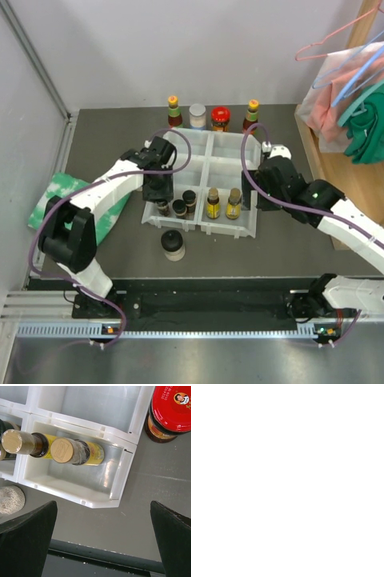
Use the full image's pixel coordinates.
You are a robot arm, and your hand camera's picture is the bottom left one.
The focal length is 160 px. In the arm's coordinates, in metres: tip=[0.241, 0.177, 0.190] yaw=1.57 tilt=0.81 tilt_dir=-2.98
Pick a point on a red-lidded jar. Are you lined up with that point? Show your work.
Red-lidded jar: at (185, 406)
Going straight down, the gripper lands at: (117, 488)
Offset right in the image ≈ 0.081 m
Offset up in the image ≈ 0.100 m
Image right, in the arm's axes = (cos(yaw), sin(yaw)) = (cos(1.57), sin(1.57)) = (0.001, 1.000)
Image up, in the arm's axes = (-sin(yaw), cos(yaw)) = (-1.000, 0.001)
Move = offset right · image right + offset up · image up = 0.081 · (0.001, 1.000) + 0.100 · (-1.000, 0.001) = (-0.100, 0.081) m
New position = tip + move = (0.241, 0.177) + (-0.100, 0.081) = (0.141, 0.258) m
Length of the move = √((-0.100)² + 0.081²) = 0.129 m
Lined up (within 0.02 m)? 0.129 ≥ 0.02, so no
